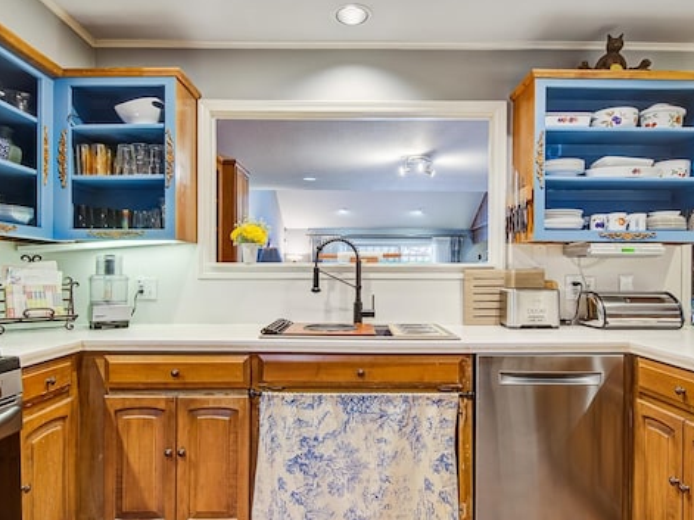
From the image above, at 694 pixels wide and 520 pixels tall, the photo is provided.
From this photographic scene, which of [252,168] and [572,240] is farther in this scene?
[252,168]

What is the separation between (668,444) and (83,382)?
2.20m

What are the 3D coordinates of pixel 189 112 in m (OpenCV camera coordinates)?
(-0.81, -0.75, 2.53)

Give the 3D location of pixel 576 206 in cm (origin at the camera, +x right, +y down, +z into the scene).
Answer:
(121, -28, 257)

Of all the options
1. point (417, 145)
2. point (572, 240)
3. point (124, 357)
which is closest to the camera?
point (124, 357)

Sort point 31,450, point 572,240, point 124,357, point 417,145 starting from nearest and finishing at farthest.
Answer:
point 31,450, point 124,357, point 572,240, point 417,145

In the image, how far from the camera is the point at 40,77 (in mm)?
2197

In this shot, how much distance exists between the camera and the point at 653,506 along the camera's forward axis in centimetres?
174

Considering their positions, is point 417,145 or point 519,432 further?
point 417,145

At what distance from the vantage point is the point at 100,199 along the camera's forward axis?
257 centimetres

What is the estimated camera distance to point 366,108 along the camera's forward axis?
2.62 metres

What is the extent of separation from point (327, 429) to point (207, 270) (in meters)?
1.16

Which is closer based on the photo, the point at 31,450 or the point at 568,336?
the point at 31,450

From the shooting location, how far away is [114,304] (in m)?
2.33

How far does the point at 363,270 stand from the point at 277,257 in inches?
25.2

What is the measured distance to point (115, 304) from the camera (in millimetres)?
2339

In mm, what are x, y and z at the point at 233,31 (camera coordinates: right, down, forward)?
(-575, -1155, 2529)

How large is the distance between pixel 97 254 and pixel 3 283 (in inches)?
21.1

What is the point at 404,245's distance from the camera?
8449 mm

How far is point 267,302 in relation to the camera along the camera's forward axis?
263cm

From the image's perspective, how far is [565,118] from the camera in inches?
92.3

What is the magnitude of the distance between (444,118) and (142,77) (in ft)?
5.01

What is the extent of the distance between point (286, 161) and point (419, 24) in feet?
8.82
